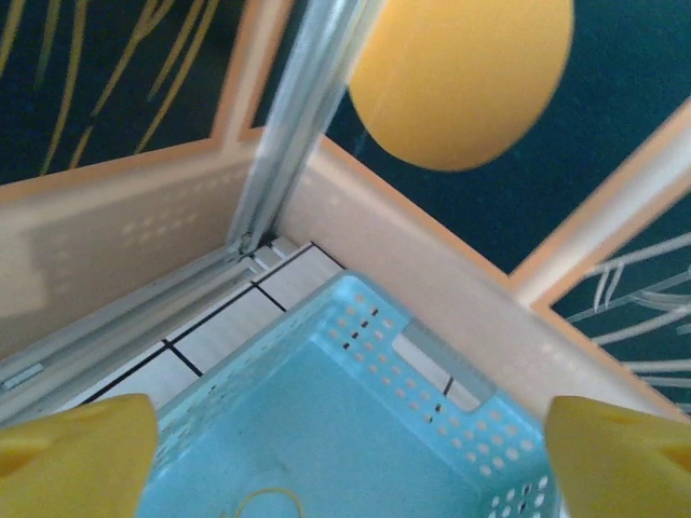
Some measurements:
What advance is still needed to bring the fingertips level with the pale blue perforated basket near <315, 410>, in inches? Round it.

I'd say 7 inches.

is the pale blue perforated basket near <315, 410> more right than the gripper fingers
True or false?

false

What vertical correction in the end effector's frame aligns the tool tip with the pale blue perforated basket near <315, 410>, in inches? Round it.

The gripper should go 7 inches down.

